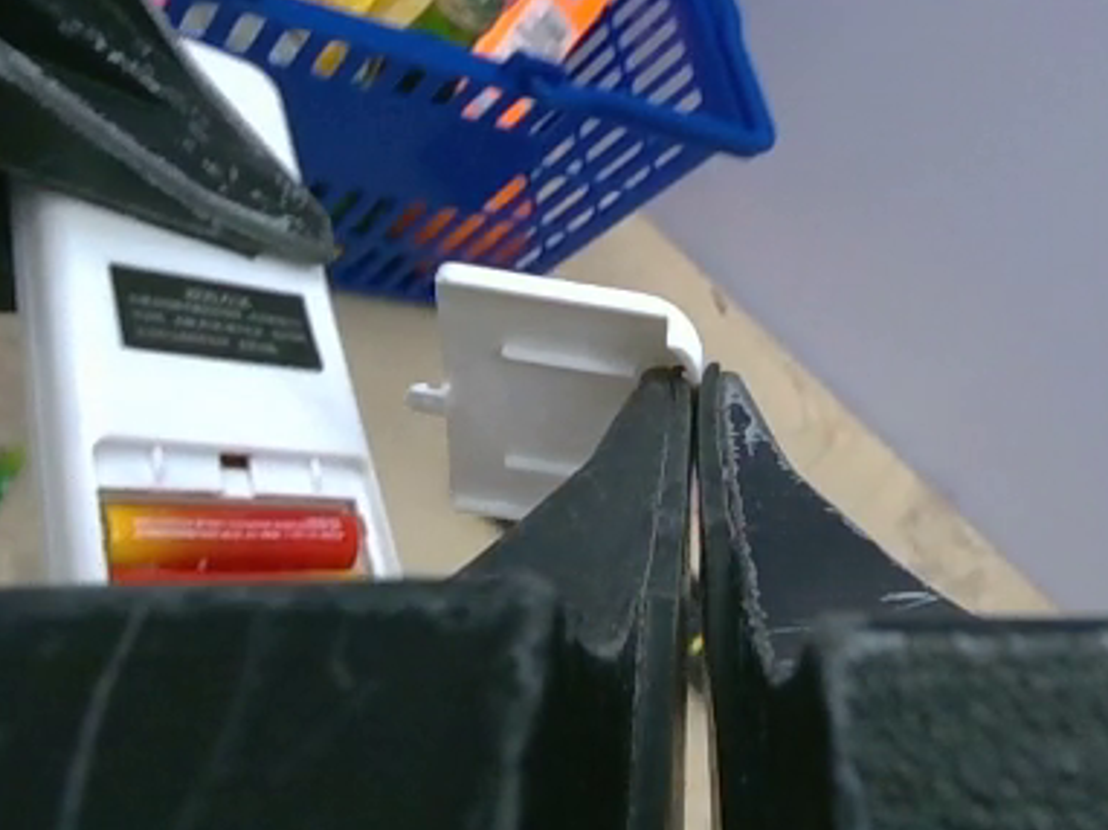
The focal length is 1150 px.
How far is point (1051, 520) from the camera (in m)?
0.809
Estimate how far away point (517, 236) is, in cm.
56.8
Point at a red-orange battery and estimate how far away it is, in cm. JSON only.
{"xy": [175, 535], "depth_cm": 16.2}
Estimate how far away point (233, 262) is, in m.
0.200
